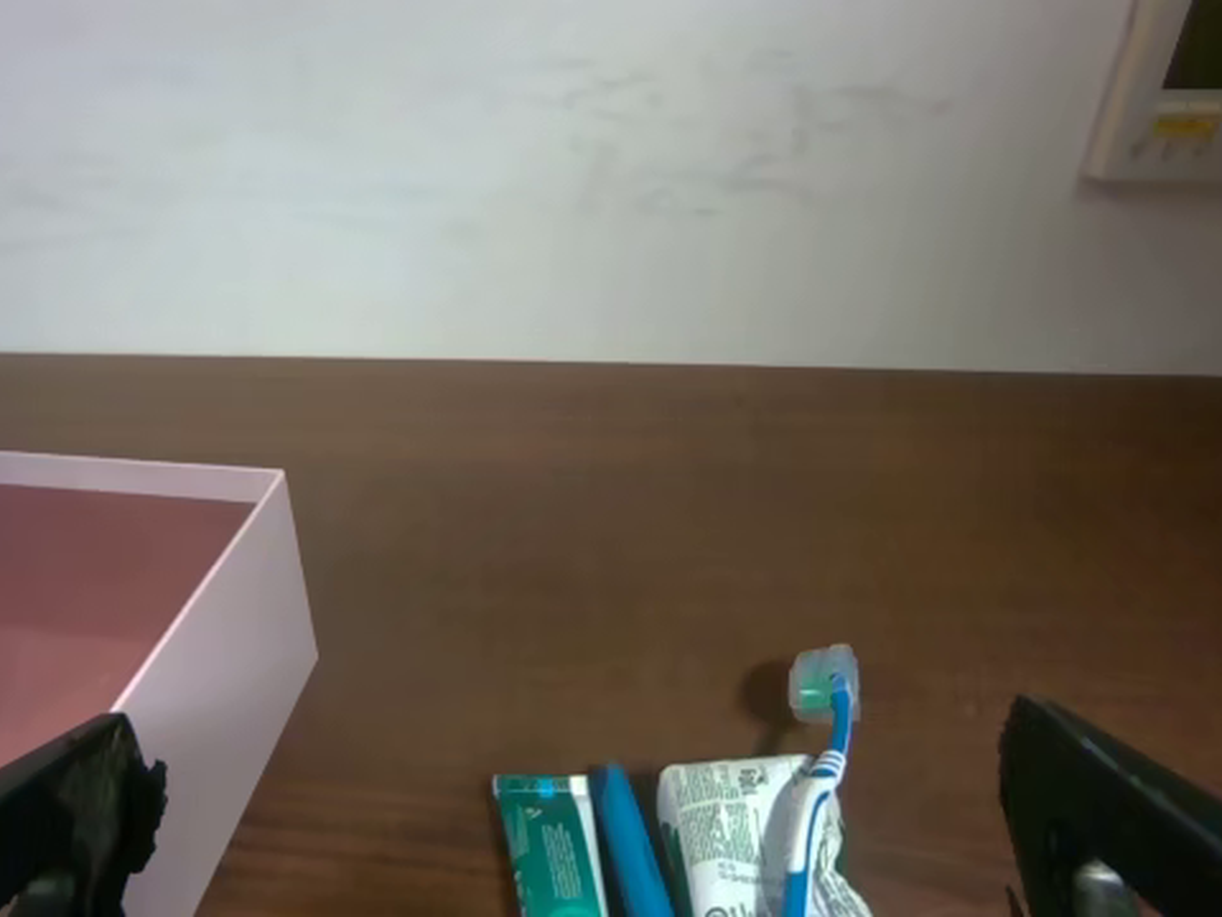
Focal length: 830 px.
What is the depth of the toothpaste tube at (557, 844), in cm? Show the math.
Actual span ≈ 2.6 cm
Opposite edges: (511, 852), (594, 839)
Apparent span = √((594 - 511)² + (852 - 839)²) = 84 px
Distance from the camera = focal length · actual span / apparent span = 830 · 2.6 / 84 = 25.7 cm
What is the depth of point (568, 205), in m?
0.574
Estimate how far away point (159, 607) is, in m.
0.351
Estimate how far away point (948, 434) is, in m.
0.532
